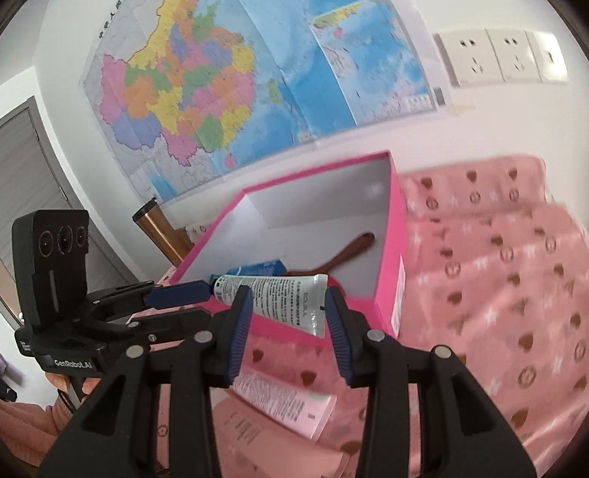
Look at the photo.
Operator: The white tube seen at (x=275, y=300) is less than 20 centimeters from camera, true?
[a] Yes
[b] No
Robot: a
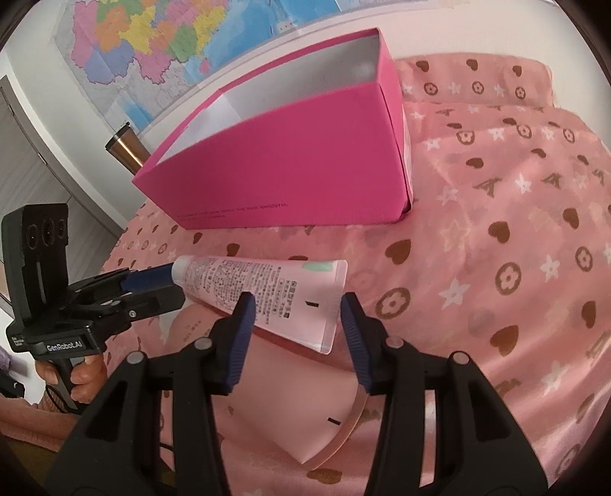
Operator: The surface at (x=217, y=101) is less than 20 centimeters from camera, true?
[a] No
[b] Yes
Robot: a
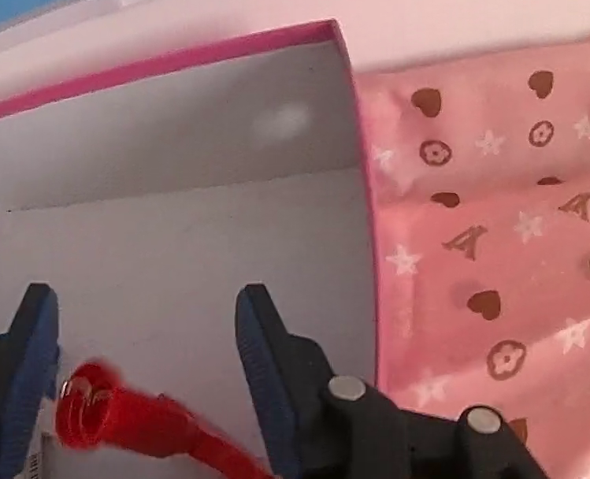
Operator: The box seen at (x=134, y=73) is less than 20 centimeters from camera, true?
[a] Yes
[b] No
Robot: b
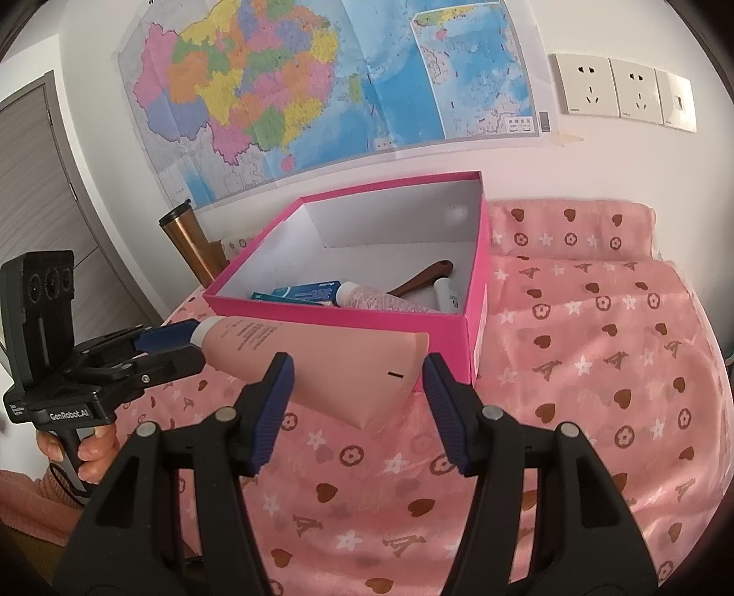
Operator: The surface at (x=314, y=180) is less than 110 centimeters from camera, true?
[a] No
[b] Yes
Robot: b
